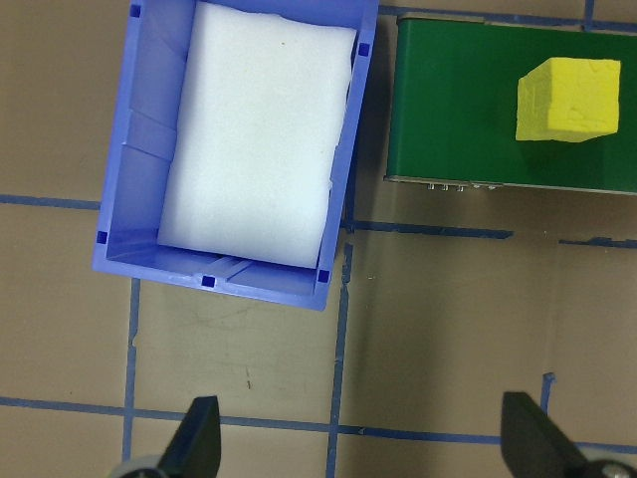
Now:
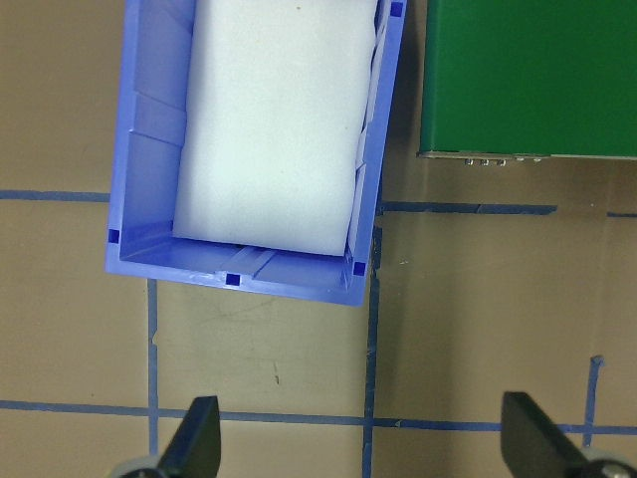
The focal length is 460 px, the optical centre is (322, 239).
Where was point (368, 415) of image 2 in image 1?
[334, 422]
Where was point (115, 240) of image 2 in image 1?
[103, 241]
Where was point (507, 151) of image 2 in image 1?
[463, 178]
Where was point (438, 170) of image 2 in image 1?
[405, 194]
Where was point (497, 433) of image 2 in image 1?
[455, 444]
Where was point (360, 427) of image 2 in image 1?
[326, 434]
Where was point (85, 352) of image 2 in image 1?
[67, 351]
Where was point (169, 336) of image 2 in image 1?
[149, 338]
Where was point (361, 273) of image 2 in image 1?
[325, 280]
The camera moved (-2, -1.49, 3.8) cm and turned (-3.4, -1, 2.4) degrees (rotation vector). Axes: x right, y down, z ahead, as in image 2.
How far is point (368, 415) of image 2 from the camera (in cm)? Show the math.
Same point in image 1: (334, 422)
Lens distortion: small
Corrected for the turn = (334, 422) rotated by (3.4, 1, -2.4) degrees = (349, 390)
Parallax in y = 390 − 415 = -25 px
Pixels from centre = 390 − 239 = 151 px
Depth = (focal length × move down − pixels from centre × move ahead) / parallax = (460 × (-1.49) − 151 × 3.8) / (-25) = (-685.4 − 573.8) / (-25) = -1259.2 / (-25) = 50.4 cm
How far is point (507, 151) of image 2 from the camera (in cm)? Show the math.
Same point in image 1: (463, 178)
Lens distortion: small
Corrected for the turn = (463, 178) rotated by (3.4, 1, -2.4) degrees = (470, 143)
Parallax in x = 470 − 507 = -37 px
Pixels from centre = 470 − 322 = 148 px
Depth = (focal length × move right − pixels from centre × move ahead) / parallax = (460 × (-2) − 148 × 3.8) / (-37) = (-920 − 562.4) / (-37) = -1482.4 / (-37) = 40.1 cm
